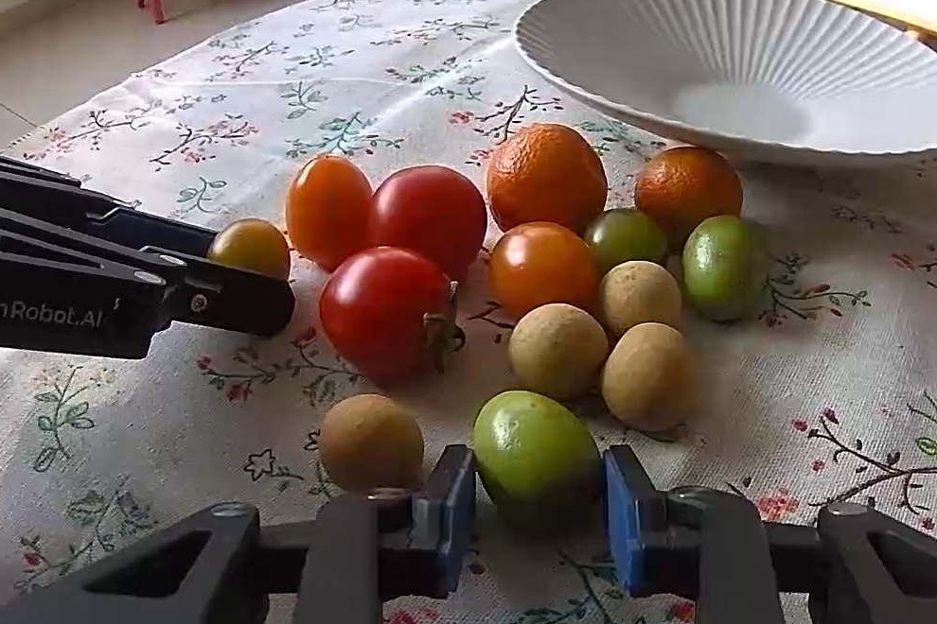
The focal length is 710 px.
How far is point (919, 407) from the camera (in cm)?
17.4
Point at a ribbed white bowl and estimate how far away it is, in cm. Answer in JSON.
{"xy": [903, 75], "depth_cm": 29.4}
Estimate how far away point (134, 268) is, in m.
0.144
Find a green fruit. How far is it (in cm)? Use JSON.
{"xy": [536, 458], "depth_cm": 13.3}
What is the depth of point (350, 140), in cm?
29.9
